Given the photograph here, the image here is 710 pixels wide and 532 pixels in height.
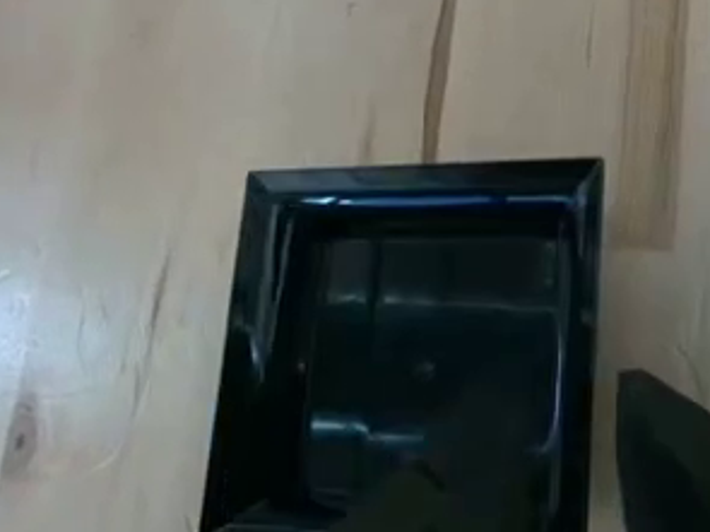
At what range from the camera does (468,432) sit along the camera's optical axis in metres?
0.084

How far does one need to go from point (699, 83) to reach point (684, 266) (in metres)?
0.031

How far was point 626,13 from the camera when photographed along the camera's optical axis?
13.1cm

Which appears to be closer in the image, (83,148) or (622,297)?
(622,297)

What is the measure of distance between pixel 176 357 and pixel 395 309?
54mm

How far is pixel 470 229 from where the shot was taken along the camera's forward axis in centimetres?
11.9

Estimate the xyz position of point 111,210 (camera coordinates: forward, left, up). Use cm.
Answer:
(17.6, 4.9, 1.2)

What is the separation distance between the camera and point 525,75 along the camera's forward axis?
13.7 centimetres

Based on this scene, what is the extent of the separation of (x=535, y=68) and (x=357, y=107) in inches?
1.40

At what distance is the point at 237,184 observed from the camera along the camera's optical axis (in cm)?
16.2

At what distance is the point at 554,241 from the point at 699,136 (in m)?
0.033

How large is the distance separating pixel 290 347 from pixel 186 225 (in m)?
0.046

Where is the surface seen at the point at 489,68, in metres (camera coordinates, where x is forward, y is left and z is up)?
(0.141, -0.025, 0.036)

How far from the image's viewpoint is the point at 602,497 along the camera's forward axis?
0.116 metres

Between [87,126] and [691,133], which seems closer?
[691,133]

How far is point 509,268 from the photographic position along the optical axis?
0.116 m

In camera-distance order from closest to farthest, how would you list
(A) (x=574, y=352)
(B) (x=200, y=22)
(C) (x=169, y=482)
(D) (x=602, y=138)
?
(A) (x=574, y=352)
(D) (x=602, y=138)
(C) (x=169, y=482)
(B) (x=200, y=22)

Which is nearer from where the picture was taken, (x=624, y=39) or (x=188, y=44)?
(x=624, y=39)

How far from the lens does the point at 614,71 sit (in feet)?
0.425

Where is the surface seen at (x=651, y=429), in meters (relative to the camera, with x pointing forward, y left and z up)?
(0.081, -0.032, -0.018)

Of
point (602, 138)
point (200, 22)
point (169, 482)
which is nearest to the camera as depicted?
point (602, 138)

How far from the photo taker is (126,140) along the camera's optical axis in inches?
7.01

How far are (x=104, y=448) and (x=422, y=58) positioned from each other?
97 mm
